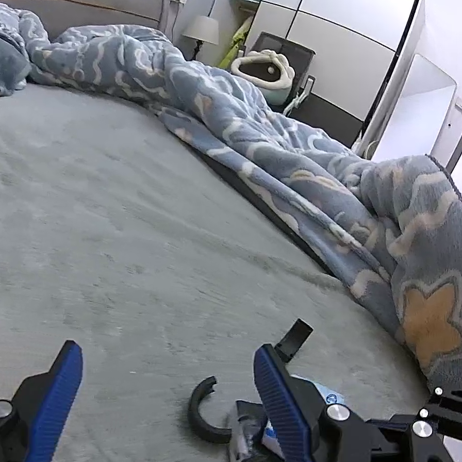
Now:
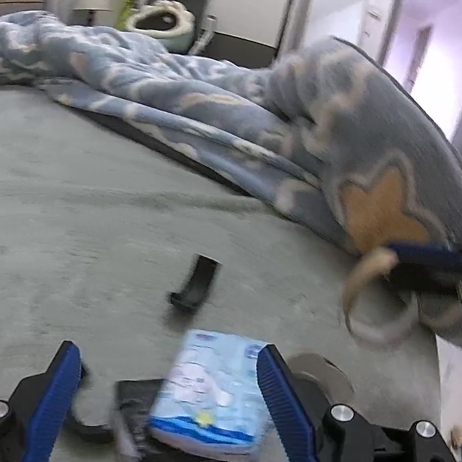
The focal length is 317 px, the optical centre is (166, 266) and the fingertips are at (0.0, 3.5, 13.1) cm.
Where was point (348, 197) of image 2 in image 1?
[410, 298]
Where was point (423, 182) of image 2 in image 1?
out of view
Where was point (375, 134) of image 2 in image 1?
[443, 254]
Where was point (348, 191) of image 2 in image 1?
[412, 293]
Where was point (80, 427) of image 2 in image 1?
[212, 429]
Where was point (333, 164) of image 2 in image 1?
[406, 269]
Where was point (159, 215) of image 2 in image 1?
[265, 275]
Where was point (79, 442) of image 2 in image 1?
[198, 440]
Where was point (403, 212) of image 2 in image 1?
[448, 321]
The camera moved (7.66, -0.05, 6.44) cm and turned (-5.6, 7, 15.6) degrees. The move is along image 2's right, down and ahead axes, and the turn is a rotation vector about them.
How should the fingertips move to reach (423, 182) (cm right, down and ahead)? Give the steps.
In image 1: out of view, so can't triangulate
Depth ≈ 19.9 cm
Right of the camera ≈ 22.1 cm
Down from the camera ≈ -7.2 cm
Offset = (right, down, depth) - fingertips = (22.1, -7.2, 19.9) - (0.0, 3.5, 13.1) = (22.1, -10.7, 6.8) cm
Between the fingers? no
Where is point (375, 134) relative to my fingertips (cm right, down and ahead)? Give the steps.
In image 1: (443, 254)
Lens distortion: too large to triangulate
Depth ≈ 22.6 cm
Right of the camera ≈ 19.1 cm
Down from the camera ≈ -12.1 cm
Offset = (right, down, depth) - fingertips = (19.1, -12.1, 22.6) - (0.0, 3.5, 13.1) = (19.1, -15.6, 9.5) cm
Between the fingers? no
